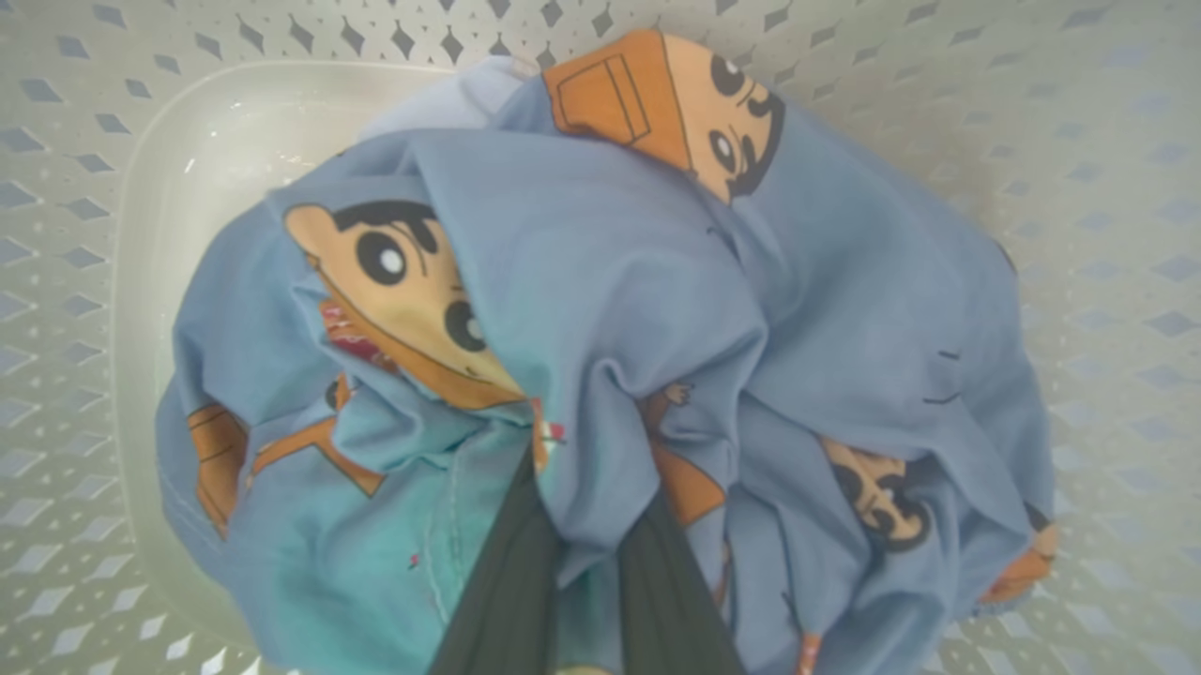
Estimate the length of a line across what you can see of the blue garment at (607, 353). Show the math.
True size ~ 19.9 cm
Endpoints: (175, 353), (1024, 353)
Size in pixels = 1024 - 175 = 849 px
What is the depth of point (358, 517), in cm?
8.7
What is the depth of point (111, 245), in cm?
11.4
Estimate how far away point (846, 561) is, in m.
0.08
